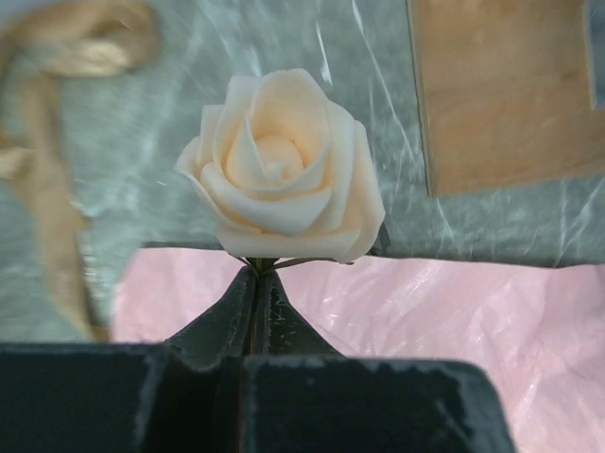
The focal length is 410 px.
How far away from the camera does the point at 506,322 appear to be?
1.265 feet

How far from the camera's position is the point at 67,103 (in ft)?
0.970

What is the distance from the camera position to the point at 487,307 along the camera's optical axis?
0.382 m

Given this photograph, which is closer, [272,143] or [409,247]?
[272,143]

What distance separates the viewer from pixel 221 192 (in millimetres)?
104

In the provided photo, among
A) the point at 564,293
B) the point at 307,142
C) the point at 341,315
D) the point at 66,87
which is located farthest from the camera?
the point at 564,293

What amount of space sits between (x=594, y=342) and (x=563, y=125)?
0.710 feet

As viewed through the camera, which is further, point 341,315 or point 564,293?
point 564,293

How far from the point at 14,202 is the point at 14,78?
3.52 inches

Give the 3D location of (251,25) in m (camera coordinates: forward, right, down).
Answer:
(0.328, -0.041, -0.163)

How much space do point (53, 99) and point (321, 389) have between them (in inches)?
13.21

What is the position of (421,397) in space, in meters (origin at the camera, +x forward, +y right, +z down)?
(0.032, 0.009, 0.013)

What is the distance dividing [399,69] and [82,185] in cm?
28.0

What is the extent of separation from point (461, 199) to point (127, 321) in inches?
12.06

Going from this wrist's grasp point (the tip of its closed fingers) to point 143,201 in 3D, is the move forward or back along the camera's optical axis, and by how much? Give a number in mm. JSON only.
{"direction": "forward", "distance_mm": 164}

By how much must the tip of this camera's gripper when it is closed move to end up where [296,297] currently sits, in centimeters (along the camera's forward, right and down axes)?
(19.5, 0.9, 4.2)

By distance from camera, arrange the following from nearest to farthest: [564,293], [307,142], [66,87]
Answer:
[307,142], [66,87], [564,293]

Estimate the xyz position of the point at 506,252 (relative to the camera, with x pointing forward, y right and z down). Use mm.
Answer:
(398, 193, 25)

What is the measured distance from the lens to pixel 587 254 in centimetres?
42.2

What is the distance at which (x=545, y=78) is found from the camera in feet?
1.260

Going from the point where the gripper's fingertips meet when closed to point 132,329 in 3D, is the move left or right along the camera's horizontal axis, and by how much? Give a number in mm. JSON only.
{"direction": "left", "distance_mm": 115}

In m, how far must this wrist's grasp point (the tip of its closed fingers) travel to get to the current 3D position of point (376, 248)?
0.215

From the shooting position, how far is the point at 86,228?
0.302 meters

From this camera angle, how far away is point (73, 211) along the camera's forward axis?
29.7cm

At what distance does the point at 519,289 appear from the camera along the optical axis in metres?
0.384

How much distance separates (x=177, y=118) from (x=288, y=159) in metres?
0.240

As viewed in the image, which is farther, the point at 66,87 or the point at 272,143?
the point at 66,87
